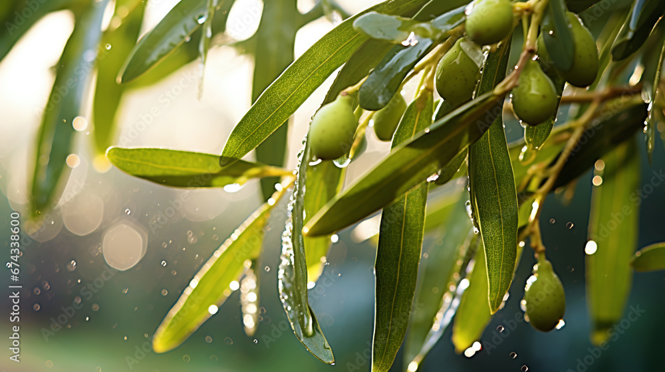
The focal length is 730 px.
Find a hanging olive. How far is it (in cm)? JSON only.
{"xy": [544, 297], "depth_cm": 23.0}
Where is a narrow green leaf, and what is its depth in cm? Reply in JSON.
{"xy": [299, 274], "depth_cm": 18.2}
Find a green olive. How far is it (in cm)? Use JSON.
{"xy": [582, 55], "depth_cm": 16.9}
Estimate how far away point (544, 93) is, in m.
0.17
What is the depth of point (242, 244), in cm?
29.9
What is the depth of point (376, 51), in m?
0.19
